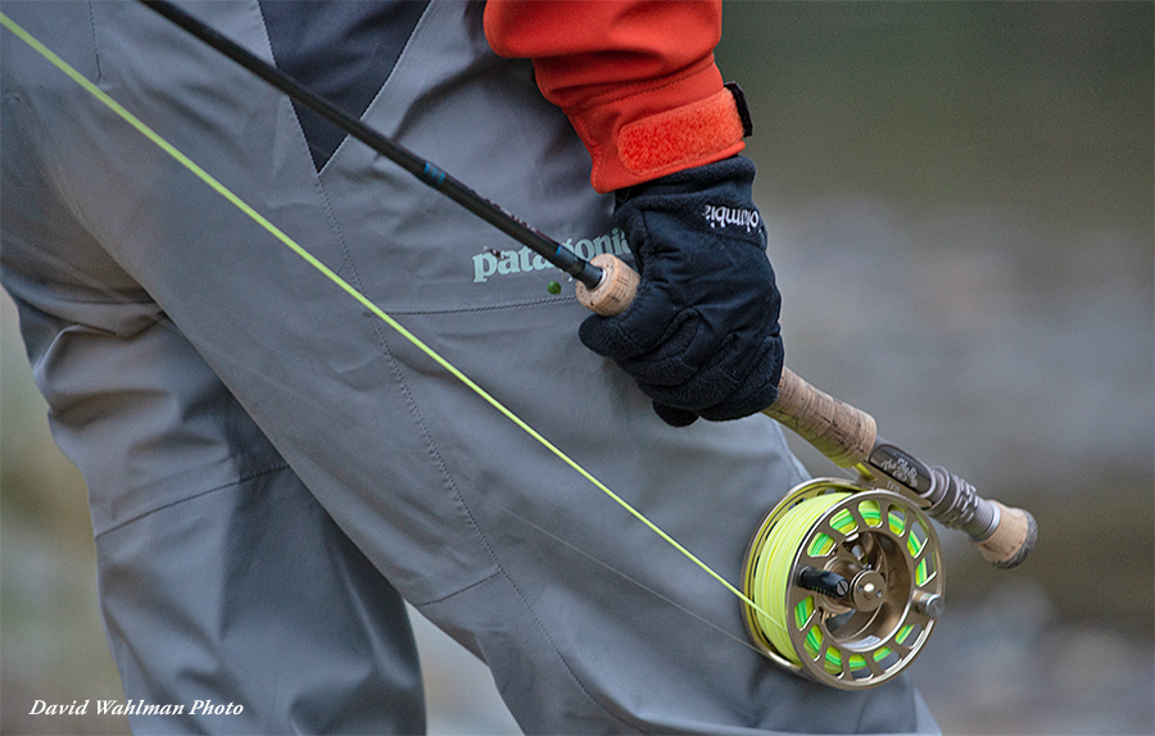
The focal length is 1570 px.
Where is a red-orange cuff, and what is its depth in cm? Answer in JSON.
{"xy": [660, 128], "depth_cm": 73.9}
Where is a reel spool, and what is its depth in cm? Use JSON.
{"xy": [845, 584], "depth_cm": 85.1}
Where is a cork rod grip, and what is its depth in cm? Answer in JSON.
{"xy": [816, 416], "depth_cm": 86.1}
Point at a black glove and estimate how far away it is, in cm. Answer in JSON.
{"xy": [697, 298], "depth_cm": 75.0}
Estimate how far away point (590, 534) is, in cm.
79.4
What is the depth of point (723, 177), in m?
0.760
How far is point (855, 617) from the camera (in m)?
0.885
